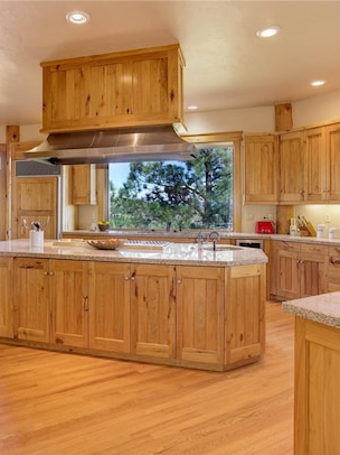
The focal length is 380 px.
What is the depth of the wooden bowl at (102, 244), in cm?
354.7
